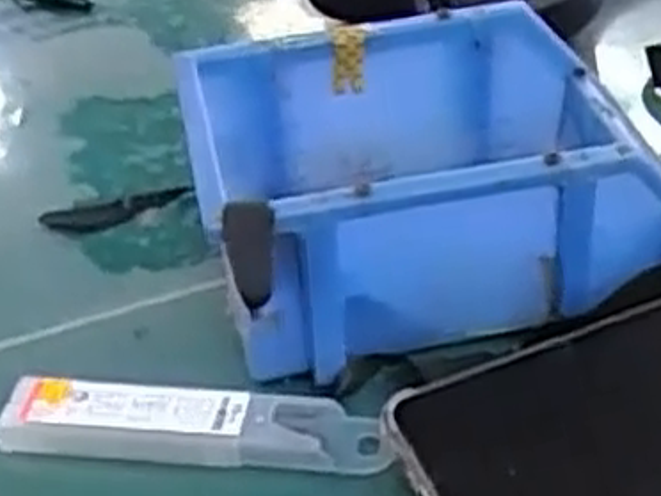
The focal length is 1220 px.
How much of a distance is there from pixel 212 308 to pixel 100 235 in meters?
0.079

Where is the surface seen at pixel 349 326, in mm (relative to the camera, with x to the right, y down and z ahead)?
(7, 27, 424)

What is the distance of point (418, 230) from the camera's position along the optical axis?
0.400 metres

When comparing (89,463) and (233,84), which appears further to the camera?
(233,84)

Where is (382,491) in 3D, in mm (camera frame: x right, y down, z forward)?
(17, 76, 392)

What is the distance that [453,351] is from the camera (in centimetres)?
43.5

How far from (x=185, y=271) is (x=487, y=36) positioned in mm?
149

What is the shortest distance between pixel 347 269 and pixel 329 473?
2.58 inches

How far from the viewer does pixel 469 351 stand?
0.433 m

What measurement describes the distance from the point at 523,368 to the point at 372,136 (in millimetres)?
136

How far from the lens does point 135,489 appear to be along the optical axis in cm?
40.3

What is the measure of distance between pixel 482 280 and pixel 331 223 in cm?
6.6

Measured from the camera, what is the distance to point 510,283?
0.426 m

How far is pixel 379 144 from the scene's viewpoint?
498 mm

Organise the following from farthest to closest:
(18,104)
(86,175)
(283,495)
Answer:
(18,104)
(86,175)
(283,495)

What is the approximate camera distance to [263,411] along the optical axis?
1.340ft

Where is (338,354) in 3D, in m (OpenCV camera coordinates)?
(0.003, 0.037, 0.431)

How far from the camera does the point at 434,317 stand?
428 millimetres

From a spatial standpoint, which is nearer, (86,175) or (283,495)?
(283,495)

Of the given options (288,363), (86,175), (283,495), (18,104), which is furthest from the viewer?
(18,104)

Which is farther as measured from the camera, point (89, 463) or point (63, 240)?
point (63, 240)

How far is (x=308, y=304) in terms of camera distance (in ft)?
1.369

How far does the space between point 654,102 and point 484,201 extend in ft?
0.697
